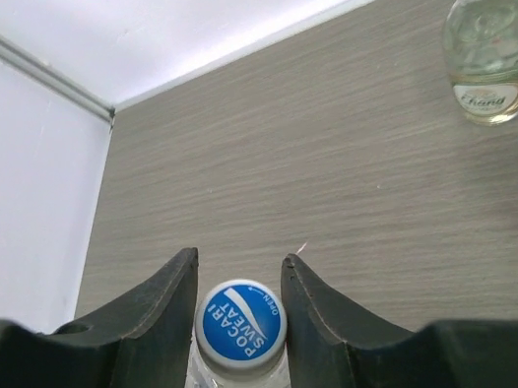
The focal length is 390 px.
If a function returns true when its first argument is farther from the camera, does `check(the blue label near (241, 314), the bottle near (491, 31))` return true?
no

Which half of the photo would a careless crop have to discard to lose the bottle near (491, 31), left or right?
right

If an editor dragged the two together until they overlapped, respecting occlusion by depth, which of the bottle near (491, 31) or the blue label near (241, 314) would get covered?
the bottle

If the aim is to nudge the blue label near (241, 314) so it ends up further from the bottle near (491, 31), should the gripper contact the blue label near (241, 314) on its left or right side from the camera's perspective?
right

